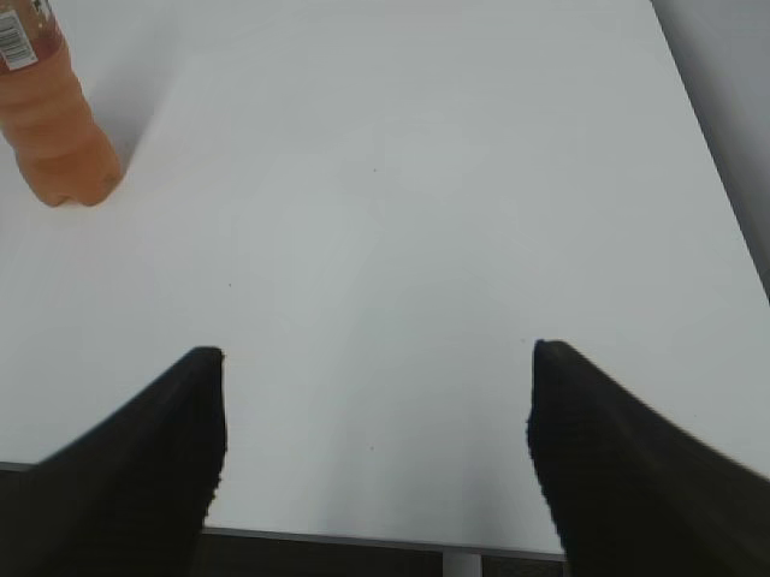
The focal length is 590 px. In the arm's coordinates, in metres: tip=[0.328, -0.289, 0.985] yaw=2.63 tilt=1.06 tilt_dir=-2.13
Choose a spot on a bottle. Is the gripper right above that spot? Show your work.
Bottle: at (67, 161)
Spot straight below the gripper: (341, 573)
Gap right in the image: about -0.189 m
Gap up in the image: about 0.246 m
Image right, in the arm's axes = (cos(yaw), sin(yaw)) = (cos(2.63), sin(2.63)) = (-0.872, 0.490)
Image up, in the arm's axes = (-sin(yaw), cos(yaw)) = (-0.490, -0.872)
Move = gap right * image right + gap up * image up = -0.189 * (-0.872, 0.490) + 0.246 * (-0.490, -0.872) = (0.044, -0.307) m
Target = tip + move = (0.328, -0.289) + (0.044, -0.307) = (0.372, -0.596) m
Length of the move = sqrt(0.044^2 + (-0.307)^2) = 0.310 m
Lined up (within 0.02 m)? 0.310 >= 0.02, so no
